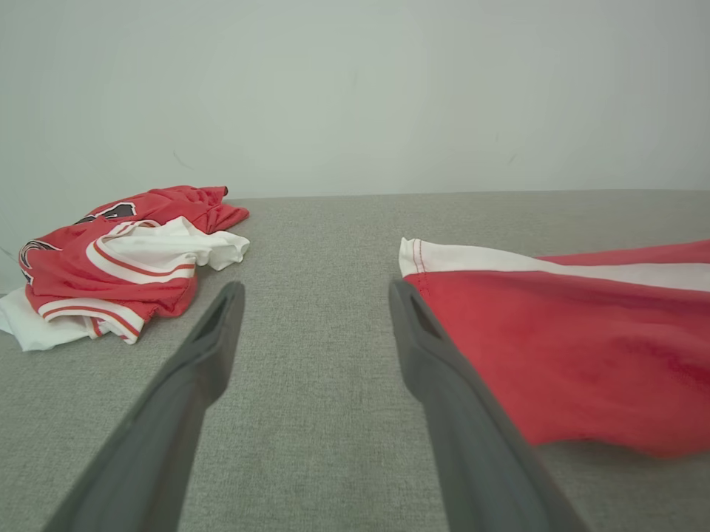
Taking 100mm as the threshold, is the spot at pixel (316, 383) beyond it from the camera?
yes
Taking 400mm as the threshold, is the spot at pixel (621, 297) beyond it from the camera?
no
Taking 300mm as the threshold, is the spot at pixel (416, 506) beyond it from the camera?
no
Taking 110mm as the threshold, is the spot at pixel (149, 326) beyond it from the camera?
yes
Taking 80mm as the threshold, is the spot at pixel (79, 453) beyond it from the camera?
yes
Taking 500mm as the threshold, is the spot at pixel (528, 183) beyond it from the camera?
yes
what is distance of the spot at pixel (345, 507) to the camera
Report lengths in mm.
about 172mm
